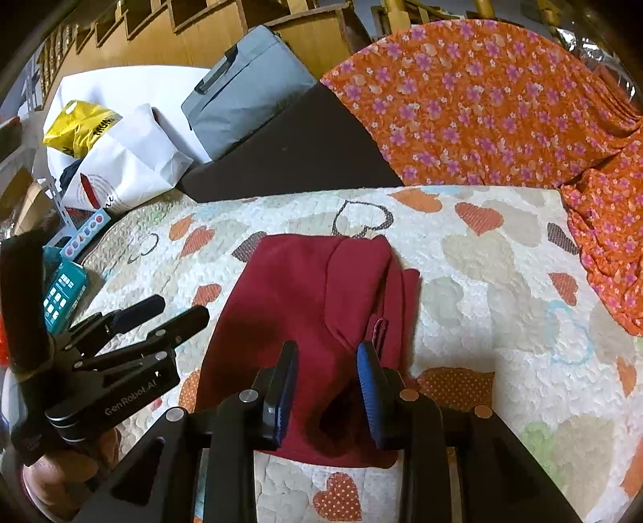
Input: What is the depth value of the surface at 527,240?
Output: around 0.288 m
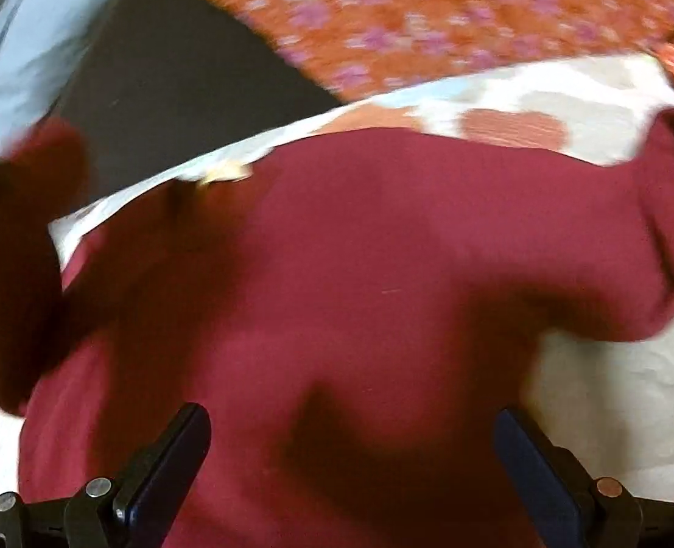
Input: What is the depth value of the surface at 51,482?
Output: around 0.170 m
